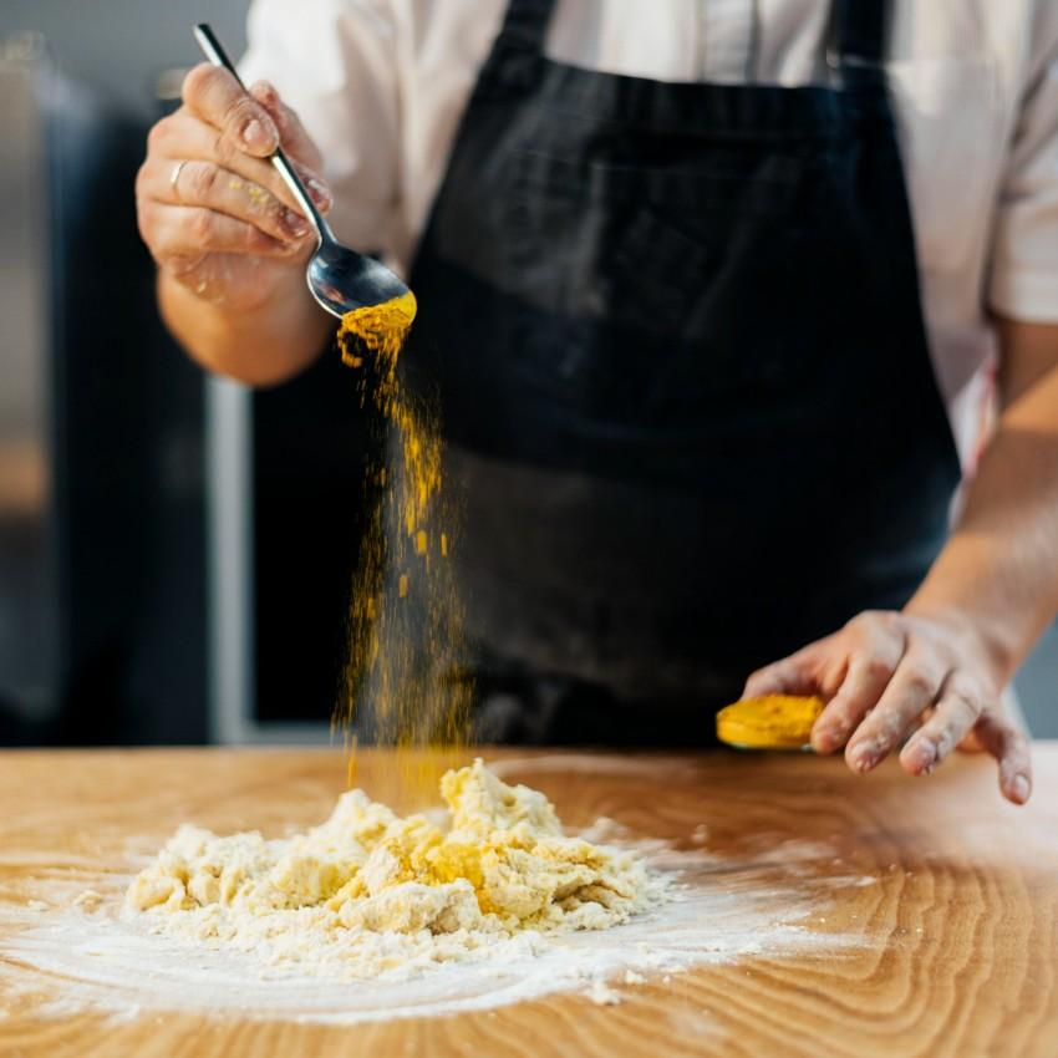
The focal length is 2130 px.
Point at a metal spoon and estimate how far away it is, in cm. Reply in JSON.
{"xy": [331, 257], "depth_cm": 91.2}
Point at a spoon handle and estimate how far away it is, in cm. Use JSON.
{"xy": [279, 157], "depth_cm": 89.7}
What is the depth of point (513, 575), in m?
1.151
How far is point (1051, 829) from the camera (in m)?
0.943
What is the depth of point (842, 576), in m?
1.143
